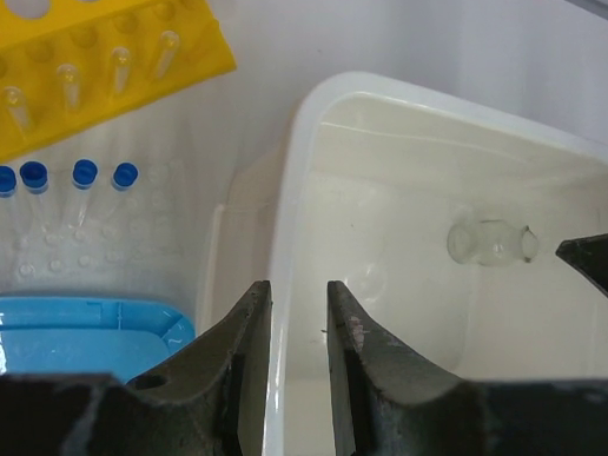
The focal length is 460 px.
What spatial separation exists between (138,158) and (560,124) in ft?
1.633

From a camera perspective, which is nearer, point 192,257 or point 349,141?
point 349,141

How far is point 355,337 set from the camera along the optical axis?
96mm

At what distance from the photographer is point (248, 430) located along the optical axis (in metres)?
0.088

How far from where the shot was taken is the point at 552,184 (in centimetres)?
38.3

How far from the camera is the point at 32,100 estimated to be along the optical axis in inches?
12.41

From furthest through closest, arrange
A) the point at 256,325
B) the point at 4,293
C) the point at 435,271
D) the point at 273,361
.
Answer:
the point at 435,271, the point at 4,293, the point at 273,361, the point at 256,325

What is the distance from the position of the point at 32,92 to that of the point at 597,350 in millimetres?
476

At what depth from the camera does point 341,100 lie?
0.232 metres

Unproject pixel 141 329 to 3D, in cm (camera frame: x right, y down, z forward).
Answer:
(-12.3, 7.7, 34.8)

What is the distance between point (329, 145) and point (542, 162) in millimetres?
153

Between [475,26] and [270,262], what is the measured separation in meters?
0.432

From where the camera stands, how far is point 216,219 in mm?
380

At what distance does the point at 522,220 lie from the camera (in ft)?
1.439

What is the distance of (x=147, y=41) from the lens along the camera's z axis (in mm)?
347

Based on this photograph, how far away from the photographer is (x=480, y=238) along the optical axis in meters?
0.479

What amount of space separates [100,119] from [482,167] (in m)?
0.291

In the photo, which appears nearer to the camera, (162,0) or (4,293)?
(162,0)

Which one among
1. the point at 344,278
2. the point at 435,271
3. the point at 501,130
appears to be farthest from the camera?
the point at 435,271

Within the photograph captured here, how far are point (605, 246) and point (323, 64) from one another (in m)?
0.274

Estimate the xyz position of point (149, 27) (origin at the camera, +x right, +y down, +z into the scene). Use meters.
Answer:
(-0.118, -0.152, 0.348)

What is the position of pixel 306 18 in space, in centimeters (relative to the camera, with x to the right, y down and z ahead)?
(0.3, -19.0, 41.7)

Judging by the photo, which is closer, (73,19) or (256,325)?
(256,325)
